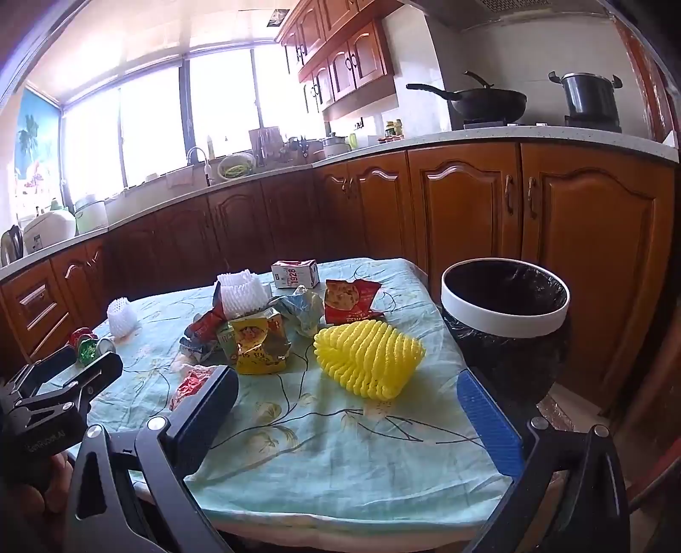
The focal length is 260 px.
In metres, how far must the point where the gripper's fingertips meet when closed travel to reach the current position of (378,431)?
0.111

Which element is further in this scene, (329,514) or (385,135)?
(385,135)

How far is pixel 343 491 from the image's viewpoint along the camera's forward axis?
0.487 ft

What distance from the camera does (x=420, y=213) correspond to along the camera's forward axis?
37.70 inches

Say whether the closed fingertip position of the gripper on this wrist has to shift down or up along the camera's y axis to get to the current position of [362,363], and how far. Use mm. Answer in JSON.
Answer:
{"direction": "down", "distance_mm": 27}

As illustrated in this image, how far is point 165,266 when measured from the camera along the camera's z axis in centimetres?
135.9

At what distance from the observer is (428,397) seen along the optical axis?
0.222m

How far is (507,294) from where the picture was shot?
41.1cm

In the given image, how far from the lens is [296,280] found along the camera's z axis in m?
0.502

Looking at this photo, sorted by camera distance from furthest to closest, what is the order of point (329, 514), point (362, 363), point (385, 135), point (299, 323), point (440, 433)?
point (385, 135)
point (299, 323)
point (362, 363)
point (440, 433)
point (329, 514)

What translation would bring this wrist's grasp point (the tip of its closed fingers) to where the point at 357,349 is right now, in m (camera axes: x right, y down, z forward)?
(0.009, 0.015, 0.105)

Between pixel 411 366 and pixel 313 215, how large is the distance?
1.658 meters

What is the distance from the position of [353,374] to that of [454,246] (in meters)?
0.772

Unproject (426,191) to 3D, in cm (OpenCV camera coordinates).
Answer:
(29.5, -37.0, 88.3)

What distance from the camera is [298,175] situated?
5.262 feet

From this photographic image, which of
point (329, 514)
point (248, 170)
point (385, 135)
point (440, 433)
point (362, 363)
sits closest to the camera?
point (329, 514)

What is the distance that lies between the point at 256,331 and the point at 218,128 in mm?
2325

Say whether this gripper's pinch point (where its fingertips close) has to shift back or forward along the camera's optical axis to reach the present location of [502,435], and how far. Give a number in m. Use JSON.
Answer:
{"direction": "back", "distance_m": 0.065}

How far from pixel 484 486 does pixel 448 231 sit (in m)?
0.862

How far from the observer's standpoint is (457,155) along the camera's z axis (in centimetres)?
69.4

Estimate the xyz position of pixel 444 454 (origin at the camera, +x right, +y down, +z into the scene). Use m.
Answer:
(0.076, 0.126, 0.163)

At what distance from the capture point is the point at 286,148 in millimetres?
1828

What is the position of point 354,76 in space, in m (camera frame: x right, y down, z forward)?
(0.056, -1.389, 1.265)

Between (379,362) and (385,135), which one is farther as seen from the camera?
(385,135)

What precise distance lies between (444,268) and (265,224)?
1170 millimetres

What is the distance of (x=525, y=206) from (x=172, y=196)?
2.222 metres

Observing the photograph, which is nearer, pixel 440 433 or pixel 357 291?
pixel 440 433
